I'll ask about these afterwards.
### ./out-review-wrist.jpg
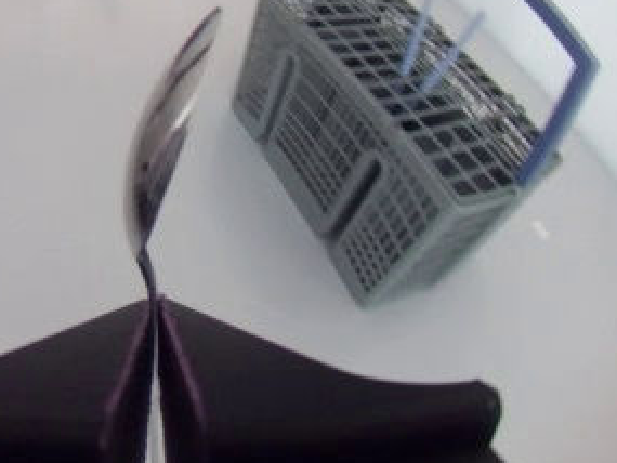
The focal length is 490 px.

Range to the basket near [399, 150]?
0.269 m
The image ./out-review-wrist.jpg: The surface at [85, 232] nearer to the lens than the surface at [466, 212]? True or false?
false
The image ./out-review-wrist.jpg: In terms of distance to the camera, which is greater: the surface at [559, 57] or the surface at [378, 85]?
the surface at [559, 57]
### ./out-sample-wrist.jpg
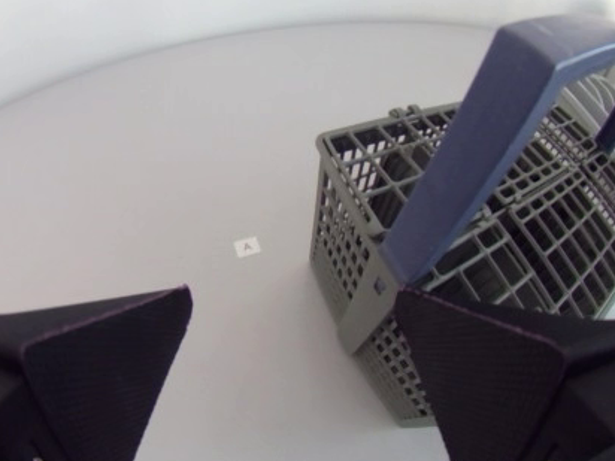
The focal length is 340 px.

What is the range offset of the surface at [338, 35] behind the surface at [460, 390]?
0.405 m
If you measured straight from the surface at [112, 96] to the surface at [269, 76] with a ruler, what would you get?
0.208 m
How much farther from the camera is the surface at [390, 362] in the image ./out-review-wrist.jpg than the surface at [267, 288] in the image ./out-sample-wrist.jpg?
0.083 m
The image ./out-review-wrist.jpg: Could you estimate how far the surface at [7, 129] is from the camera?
0.316 m
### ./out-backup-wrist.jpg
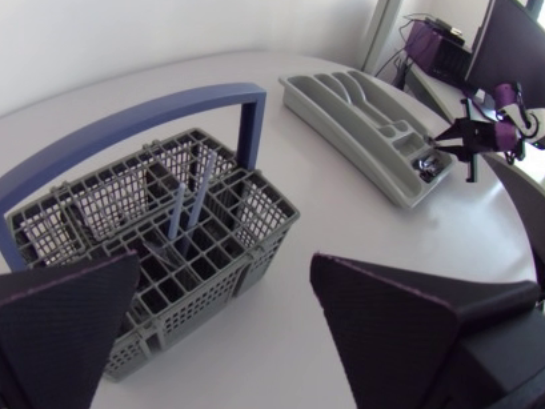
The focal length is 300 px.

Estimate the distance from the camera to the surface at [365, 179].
0.520 m
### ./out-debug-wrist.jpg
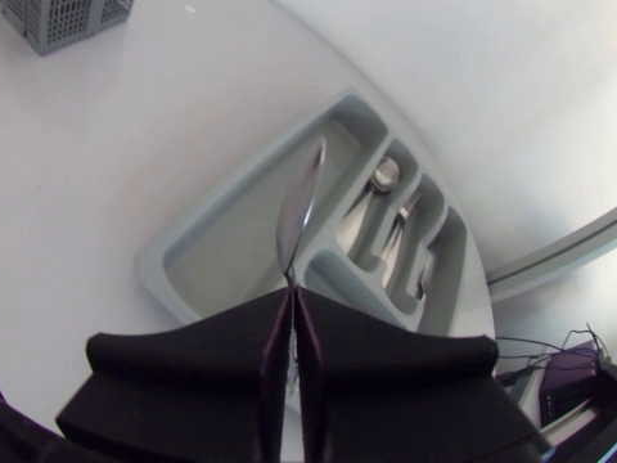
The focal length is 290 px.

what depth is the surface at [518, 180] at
0.589 m
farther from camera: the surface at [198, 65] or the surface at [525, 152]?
the surface at [525, 152]
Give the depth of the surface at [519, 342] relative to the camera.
0.825 m
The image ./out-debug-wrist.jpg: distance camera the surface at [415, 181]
0.365 m
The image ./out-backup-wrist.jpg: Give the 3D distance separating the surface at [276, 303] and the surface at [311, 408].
0.129 m
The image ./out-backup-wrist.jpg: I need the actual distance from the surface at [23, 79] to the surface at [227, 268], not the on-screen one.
0.561 m
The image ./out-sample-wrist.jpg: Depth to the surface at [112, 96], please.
0.361 m
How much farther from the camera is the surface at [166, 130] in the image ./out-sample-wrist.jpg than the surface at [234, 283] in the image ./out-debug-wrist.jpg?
0.101 m
